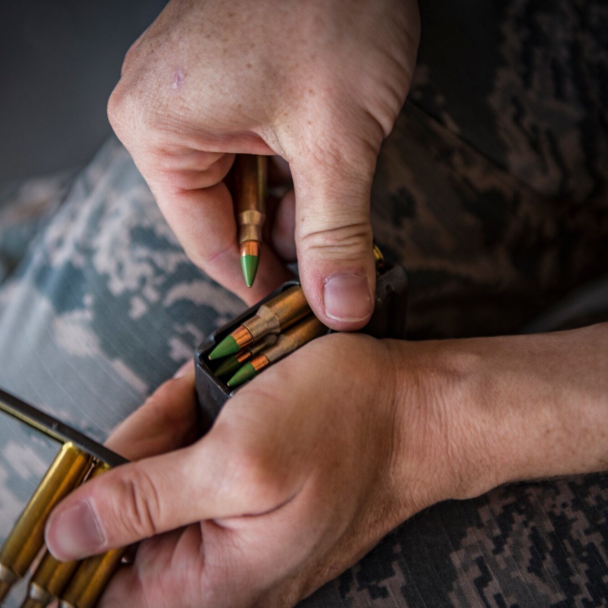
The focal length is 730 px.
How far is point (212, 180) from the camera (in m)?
0.218
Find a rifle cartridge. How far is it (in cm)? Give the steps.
Location: (249, 210)
Edges: (249, 154), (249, 286)
Apparent span = 286 - 154 = 132 px
Actual span ≈ 3.9 cm
Distance = focal length * actual span / apparent span = 730 * 3.9 / 132 = 21.6 cm
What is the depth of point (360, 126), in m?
0.184
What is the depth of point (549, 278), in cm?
26.6
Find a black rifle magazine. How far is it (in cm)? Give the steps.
Location: (374, 328)
Edges: (196, 382), (407, 289)
Apparent span = sqrt((407 - 196)^2 + (382 - 289)^2) = 231 px
Actual span ≈ 6.1 cm
Distance = focal length * actual span / apparent span = 730 * 6.1 / 231 = 19.3 cm
